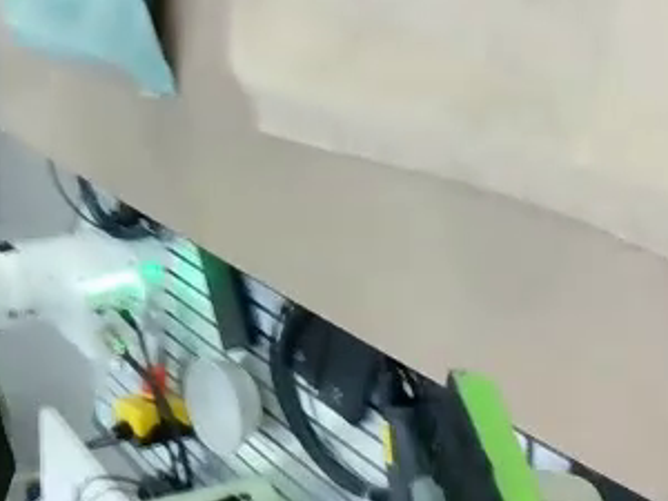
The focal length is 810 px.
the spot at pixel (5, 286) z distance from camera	96.4 cm
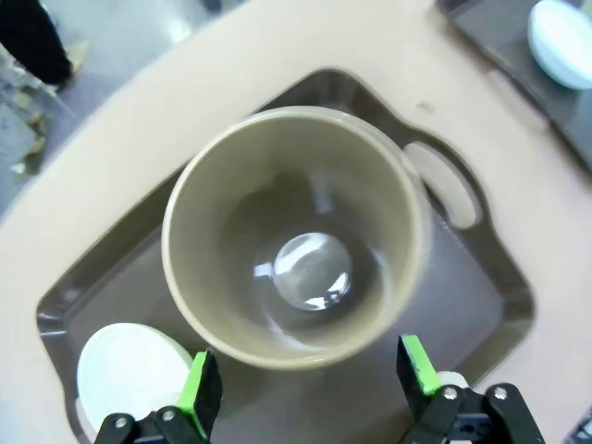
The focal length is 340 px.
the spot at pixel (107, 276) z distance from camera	26.1 cm
